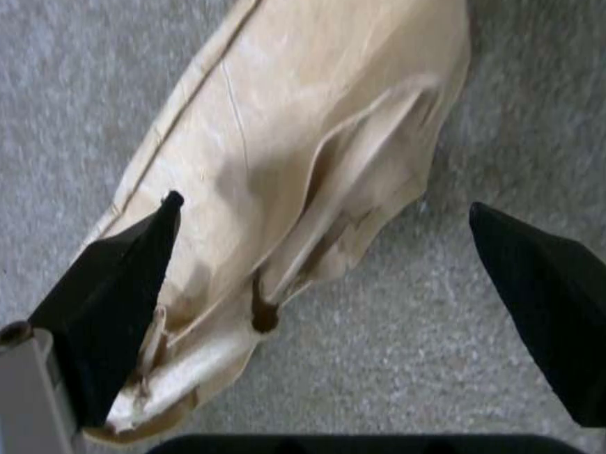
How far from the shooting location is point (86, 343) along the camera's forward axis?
7.2 centimetres

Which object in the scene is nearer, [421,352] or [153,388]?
[153,388]

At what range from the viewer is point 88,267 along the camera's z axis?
0.084 meters

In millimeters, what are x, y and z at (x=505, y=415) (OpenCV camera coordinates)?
(79, 55, 133)

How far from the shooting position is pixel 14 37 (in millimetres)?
208

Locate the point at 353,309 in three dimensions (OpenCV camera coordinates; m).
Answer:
(0.022, 0.027, 0.150)

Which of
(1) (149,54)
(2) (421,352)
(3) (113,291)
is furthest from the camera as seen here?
(1) (149,54)

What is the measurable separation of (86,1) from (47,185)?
8.9 centimetres

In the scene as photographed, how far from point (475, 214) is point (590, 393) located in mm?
50

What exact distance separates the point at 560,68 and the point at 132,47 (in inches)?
7.48

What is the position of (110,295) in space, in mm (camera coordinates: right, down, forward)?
(-46, 12, 80)

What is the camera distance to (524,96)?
120 millimetres

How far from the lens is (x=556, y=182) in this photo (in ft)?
0.394

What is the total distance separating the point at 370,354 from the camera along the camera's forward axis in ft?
0.490

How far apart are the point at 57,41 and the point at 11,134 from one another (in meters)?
0.063

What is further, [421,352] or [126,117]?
[126,117]

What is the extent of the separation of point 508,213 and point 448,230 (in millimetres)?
21

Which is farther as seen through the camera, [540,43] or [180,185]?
[180,185]

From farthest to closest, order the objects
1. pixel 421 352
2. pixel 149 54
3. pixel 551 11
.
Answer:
pixel 149 54 → pixel 421 352 → pixel 551 11

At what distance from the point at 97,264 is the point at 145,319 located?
0.019 meters

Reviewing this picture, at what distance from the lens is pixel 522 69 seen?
0.391 feet

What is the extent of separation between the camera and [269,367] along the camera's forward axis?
167mm

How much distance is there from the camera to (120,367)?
86 mm
